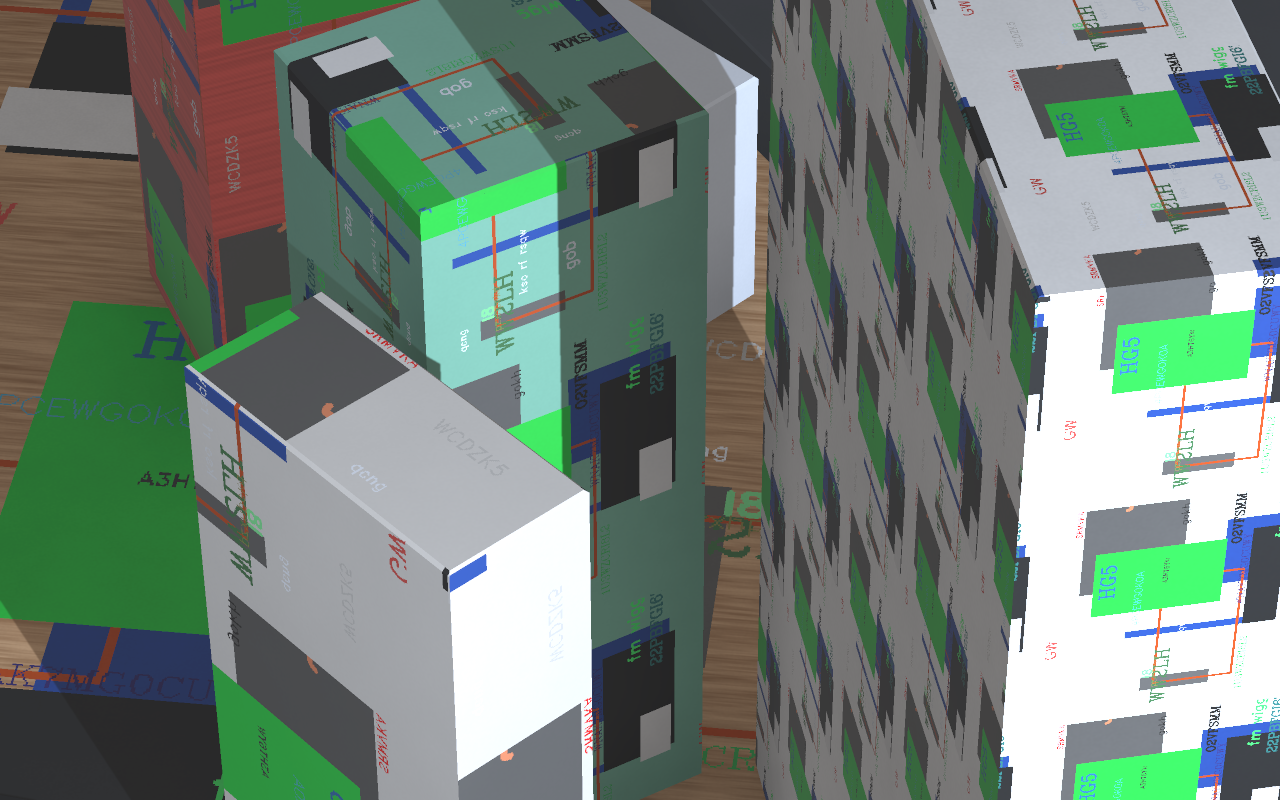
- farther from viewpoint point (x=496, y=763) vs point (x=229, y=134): point (x=229, y=134)
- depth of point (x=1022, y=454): 28.7 inches
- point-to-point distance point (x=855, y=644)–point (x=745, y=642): 7.8 inches
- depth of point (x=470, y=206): 35.9 inches
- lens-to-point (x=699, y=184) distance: 37.2 inches
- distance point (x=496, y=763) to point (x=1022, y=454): 8.0 inches
